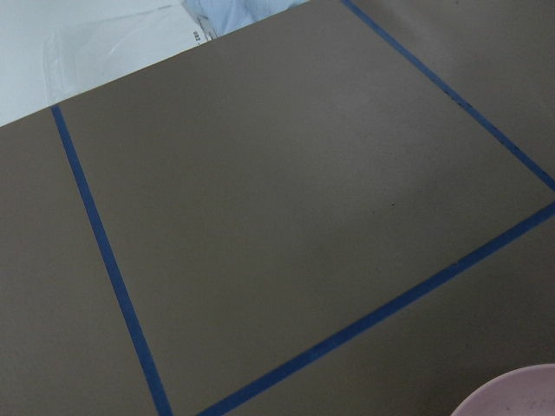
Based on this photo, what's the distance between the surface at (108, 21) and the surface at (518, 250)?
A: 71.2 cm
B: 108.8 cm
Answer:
A
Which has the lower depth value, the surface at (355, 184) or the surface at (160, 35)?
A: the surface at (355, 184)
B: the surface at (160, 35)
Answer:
A
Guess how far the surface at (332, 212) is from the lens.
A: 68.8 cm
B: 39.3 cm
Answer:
B
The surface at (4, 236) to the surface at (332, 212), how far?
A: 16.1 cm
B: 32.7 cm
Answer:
B
